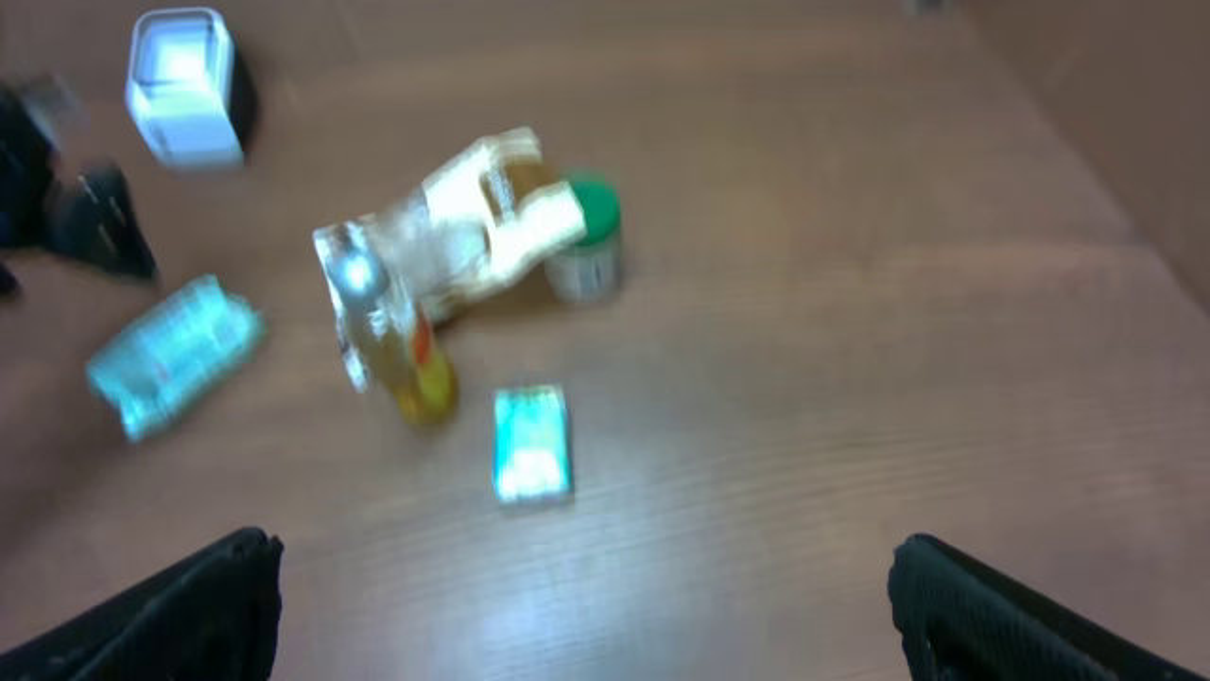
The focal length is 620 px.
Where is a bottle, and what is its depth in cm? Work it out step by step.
Location: (384, 324)
Opposite edges: (352, 350), (420, 309)
Apparent span = sqrt((420 - 352)**2 + (350 - 309)**2) = 79 px
True span ~ 4.9 cm
Distance from the camera = focal length * true span / apparent span = 620 * 4.9 / 79 = 38.5 cm
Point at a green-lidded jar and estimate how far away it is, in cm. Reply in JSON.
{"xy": [587, 265], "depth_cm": 48.0}
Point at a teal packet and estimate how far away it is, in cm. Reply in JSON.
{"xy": [195, 337], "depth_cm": 49.4}
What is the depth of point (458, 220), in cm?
50.9
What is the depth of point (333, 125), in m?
0.663
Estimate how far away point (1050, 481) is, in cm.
43.1
